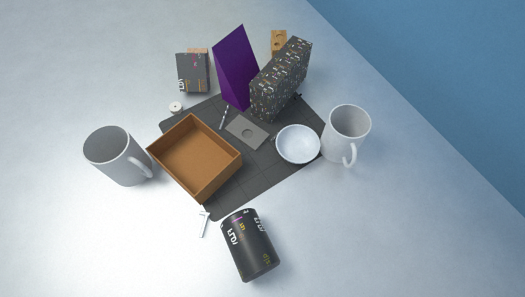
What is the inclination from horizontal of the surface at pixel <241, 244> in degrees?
23
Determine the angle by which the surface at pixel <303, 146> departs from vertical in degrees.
88
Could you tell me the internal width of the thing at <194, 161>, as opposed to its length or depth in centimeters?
12
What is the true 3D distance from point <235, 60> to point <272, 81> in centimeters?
11
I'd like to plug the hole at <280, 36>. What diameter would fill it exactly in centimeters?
2
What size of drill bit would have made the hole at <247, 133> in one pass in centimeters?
3
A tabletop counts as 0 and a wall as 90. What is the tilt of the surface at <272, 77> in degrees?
0
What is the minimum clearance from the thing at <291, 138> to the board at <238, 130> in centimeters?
3
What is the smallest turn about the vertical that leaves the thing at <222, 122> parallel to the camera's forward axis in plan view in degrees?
13
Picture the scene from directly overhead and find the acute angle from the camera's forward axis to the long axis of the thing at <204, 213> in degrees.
11
